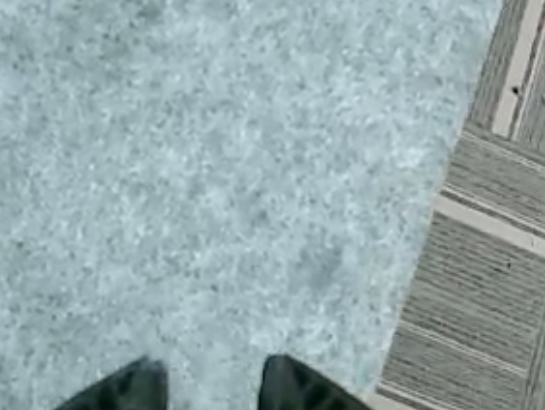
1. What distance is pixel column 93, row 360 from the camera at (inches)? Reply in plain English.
That's 6.5 in.
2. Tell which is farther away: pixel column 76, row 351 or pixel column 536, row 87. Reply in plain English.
My answer is pixel column 536, row 87.
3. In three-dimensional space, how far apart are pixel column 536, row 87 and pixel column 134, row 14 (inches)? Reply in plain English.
The distance is about 40.8 in.
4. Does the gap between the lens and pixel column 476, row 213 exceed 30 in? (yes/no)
yes
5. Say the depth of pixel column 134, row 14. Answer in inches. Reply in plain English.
Around 7.1 in.
